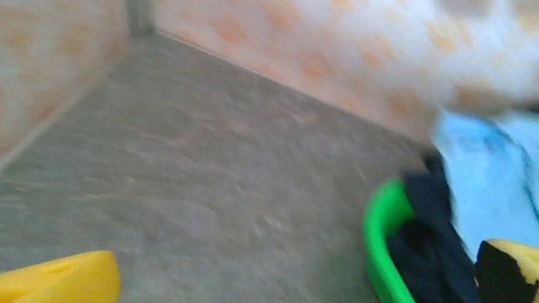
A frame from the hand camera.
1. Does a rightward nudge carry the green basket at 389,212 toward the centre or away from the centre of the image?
Away from the centre
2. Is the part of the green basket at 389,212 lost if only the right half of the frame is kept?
No
